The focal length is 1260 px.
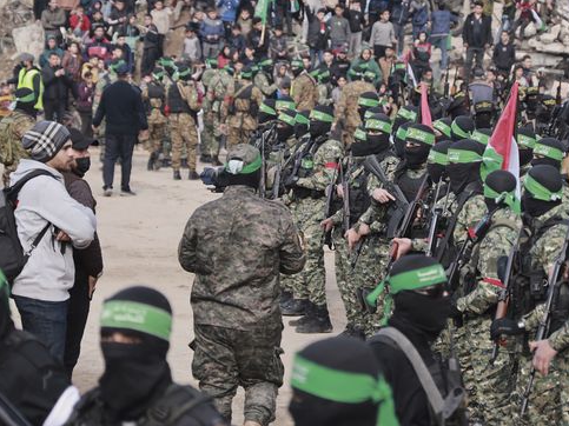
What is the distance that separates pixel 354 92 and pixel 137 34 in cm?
911

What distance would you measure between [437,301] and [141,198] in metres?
14.6

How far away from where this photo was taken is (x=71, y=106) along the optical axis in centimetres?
2437

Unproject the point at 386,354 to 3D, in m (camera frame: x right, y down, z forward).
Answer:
(0.37, 0.51, 4.56)

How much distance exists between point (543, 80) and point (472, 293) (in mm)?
18498

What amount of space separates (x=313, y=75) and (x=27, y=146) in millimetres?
16490

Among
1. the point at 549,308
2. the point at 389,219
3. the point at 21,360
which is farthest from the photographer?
the point at 389,219

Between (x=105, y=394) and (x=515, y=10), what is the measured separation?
24.0m

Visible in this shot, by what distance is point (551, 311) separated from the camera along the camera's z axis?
22.9 ft

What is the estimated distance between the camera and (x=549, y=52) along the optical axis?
2650 centimetres

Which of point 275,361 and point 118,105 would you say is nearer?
point 275,361

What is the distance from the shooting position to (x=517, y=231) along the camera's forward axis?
24.7 ft

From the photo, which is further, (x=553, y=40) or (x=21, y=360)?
(x=553, y=40)

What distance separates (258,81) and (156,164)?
7.77 feet

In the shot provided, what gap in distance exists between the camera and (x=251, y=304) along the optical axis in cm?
726

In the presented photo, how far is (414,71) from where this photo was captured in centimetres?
2365

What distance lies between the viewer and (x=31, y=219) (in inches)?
288

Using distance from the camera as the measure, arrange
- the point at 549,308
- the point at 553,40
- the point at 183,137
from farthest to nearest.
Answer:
the point at 553,40 > the point at 183,137 > the point at 549,308

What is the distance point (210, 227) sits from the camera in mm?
7249

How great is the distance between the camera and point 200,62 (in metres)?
27.0

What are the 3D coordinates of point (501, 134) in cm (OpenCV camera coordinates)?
(166, -60, 962)

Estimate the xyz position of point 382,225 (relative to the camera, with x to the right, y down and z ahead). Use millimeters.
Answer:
(794, 100, 10251)

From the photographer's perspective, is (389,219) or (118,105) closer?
(389,219)
